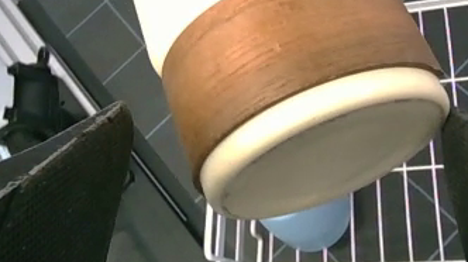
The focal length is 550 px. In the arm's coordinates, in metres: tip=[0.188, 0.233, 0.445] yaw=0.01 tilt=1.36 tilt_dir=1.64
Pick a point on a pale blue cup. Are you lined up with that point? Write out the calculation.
Pale blue cup: pixel (313, 228)
Where the gripper would land, going straight down: (284, 118)
Error right in the image: about -0.070 m, ignoring height (the point only appears right of the landing spot because of the viewpoint)
Error up in the image: about 0.028 m, ignoring height (the point only appears below the landing spot because of the viewpoint)
Image right, in the arm's axes = (cos(yaw), sin(yaw)) = (cos(0.01), sin(0.01)) = (1.000, 0.010)
Image up, in the arm's axes = (-sin(yaw), cos(yaw)) = (-0.010, 1.000)
Move = error right * image right + error up * image up = -0.070 * (1.000, 0.010) + 0.028 * (-0.010, 1.000) = (-0.070, 0.027) m
Goal = tip + move = (0.188, 0.233) + (-0.070, 0.027) = (0.118, 0.260) m
Distance to move = sqrt((-0.070)^2 + 0.027^2) = 0.075 m
Lined up (within 0.02 m)? 0.075 >= 0.02, so no
